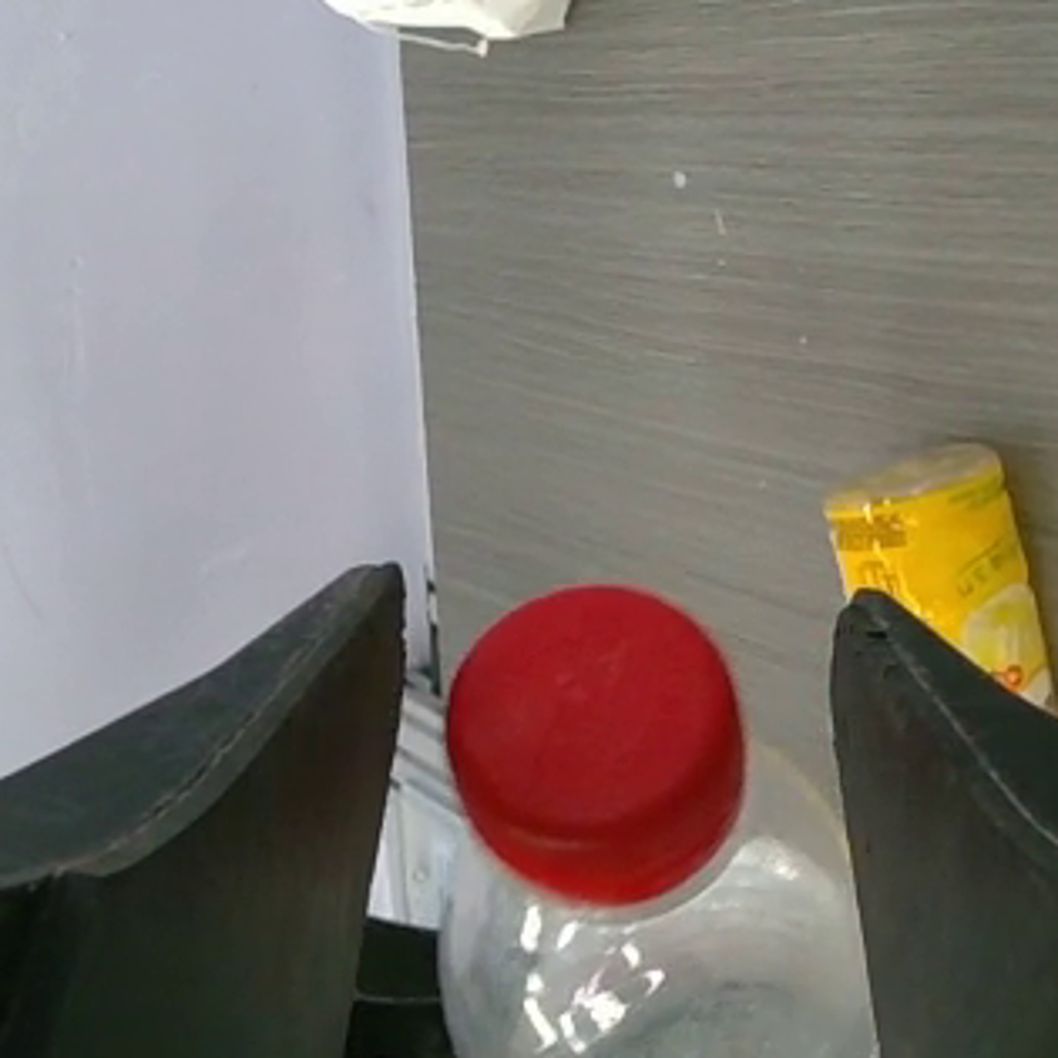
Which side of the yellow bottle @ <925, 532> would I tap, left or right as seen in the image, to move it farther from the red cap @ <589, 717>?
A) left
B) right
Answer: A) left
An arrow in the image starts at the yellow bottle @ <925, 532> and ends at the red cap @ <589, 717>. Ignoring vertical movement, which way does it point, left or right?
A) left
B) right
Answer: A) left
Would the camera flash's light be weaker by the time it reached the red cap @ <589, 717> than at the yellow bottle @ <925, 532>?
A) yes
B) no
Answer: B) no
